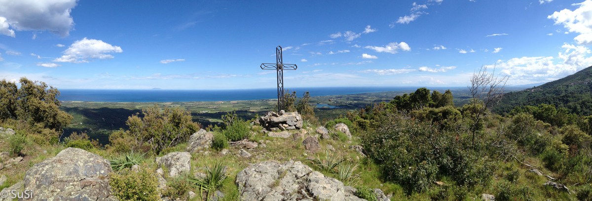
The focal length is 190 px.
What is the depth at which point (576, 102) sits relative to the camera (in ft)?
130

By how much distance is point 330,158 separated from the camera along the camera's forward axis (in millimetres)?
7641

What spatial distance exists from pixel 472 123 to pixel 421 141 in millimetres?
7858

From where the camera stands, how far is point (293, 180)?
5172mm

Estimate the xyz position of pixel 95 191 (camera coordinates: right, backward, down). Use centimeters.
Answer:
(-393, -382, 179)

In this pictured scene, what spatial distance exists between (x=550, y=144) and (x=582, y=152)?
959 millimetres

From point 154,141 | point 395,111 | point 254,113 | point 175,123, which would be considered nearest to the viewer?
point 154,141

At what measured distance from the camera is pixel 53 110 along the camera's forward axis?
67.3 ft

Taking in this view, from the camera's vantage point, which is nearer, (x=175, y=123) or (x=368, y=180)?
(x=368, y=180)

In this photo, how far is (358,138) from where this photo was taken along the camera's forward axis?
42.2 ft

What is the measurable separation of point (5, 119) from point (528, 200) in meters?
37.1

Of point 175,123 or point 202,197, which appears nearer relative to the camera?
point 202,197

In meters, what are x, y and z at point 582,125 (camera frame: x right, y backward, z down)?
(26.42, -17.98, 2.28)

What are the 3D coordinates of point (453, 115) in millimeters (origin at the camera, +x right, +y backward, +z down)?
(11669, -14477, 1099)

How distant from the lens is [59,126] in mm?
21656

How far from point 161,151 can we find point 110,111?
96291mm

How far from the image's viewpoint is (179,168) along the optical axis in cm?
579

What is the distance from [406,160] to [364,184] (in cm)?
166

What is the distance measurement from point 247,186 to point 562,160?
43.4ft

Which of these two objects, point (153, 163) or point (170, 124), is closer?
point (153, 163)

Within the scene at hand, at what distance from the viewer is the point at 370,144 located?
28.9ft

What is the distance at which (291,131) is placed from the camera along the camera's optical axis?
38.5 ft

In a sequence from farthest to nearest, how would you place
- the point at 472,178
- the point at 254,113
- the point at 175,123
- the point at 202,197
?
the point at 254,113 → the point at 175,123 → the point at 472,178 → the point at 202,197
